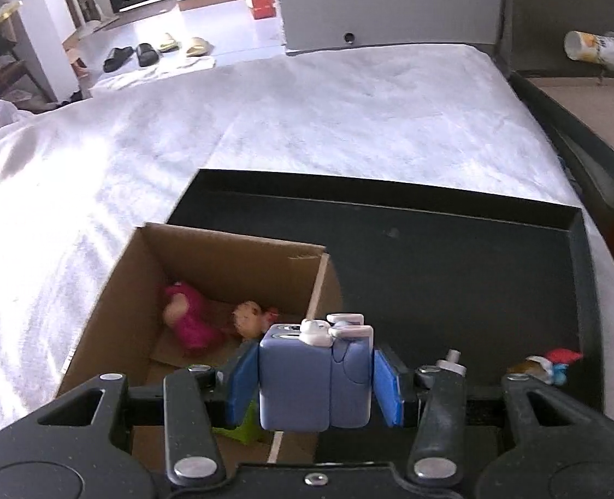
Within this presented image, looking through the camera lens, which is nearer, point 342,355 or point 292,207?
point 342,355

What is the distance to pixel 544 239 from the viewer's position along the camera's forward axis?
0.906ft

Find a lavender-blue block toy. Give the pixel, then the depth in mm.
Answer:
[313, 379], 121 mm

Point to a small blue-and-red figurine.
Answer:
(548, 365)

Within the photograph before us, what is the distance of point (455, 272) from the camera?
27.8cm

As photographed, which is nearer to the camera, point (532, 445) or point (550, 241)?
point (532, 445)

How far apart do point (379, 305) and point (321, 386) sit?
16.2 cm

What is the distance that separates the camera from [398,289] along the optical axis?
0.278m

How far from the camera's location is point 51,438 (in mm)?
52

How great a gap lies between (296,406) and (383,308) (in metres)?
0.164

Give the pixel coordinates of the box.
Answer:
(125, 286)

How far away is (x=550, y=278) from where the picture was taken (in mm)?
253

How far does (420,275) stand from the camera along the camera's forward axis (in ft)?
0.927

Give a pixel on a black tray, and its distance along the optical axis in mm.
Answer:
[469, 253], 286 mm

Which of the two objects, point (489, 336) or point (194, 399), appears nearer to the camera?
point (194, 399)

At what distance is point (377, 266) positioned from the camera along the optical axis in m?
0.295

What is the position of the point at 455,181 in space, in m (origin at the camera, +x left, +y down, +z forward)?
(-0.158, -0.073, 0.336)

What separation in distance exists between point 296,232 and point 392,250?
0.300 ft

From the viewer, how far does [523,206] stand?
0.283 meters

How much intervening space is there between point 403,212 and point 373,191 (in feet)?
0.117

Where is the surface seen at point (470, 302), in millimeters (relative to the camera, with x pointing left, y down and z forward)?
(-136, 43, 260)

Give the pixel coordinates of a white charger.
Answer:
(450, 360)
